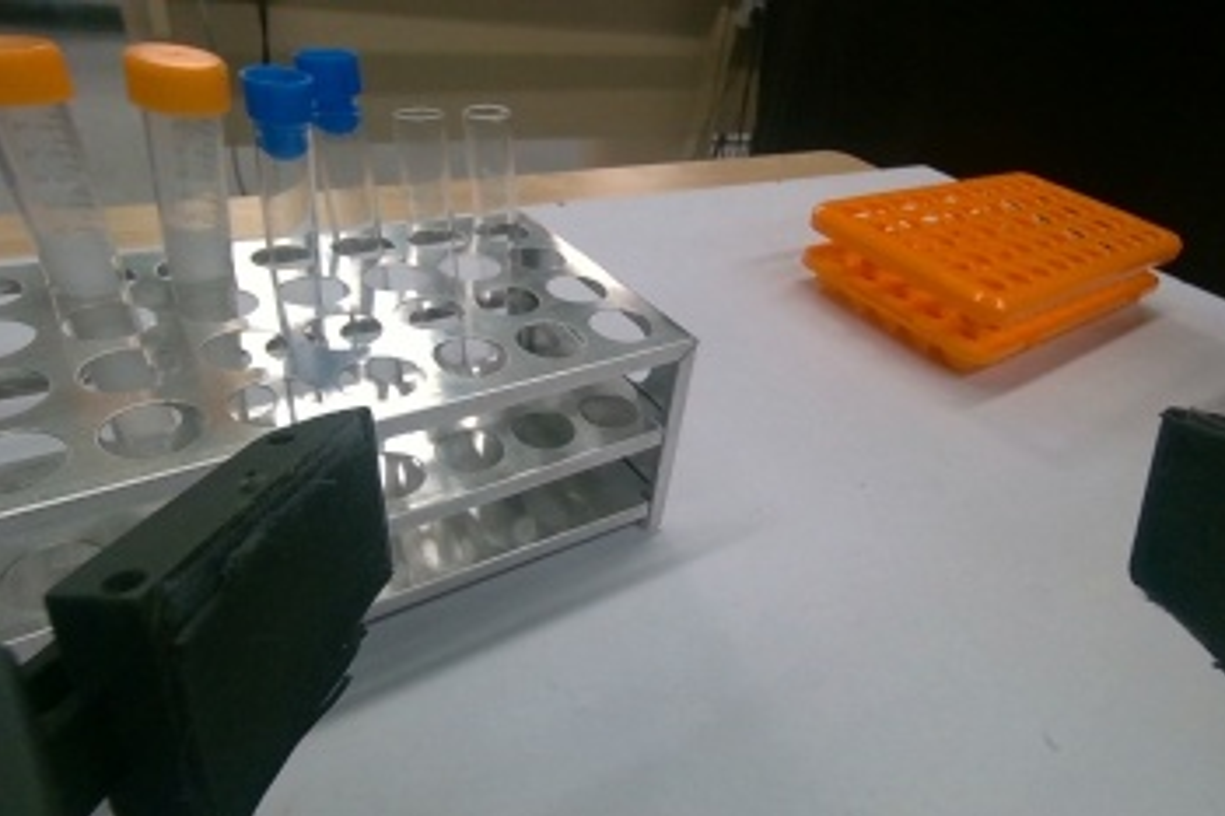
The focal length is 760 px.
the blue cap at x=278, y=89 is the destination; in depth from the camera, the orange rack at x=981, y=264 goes closer
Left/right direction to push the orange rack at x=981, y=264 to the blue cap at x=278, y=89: left.
